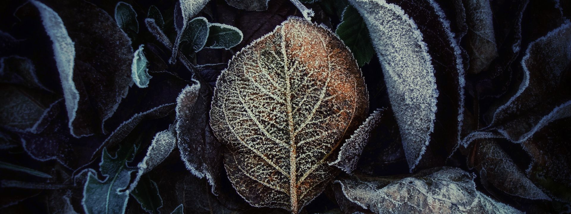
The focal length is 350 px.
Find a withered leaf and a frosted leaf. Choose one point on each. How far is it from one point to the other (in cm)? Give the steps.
Withered leaf: pixel (503, 171), depth ≈ 13.2 cm
Frosted leaf: pixel (197, 134), depth ≈ 11.6 cm
Difference across the image ≈ 11.3 cm
Depth difference = 13.2 − 11.6 = 1.6 cm
Straight-line distance = √(difference across the image² + depth difference²) = √(11.3² + 1.6²) = 11.4 cm
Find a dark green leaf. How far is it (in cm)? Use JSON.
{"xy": [356, 35], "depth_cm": 13.1}
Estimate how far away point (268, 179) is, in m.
0.118
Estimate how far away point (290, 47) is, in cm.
10.5
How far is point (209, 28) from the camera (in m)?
0.128
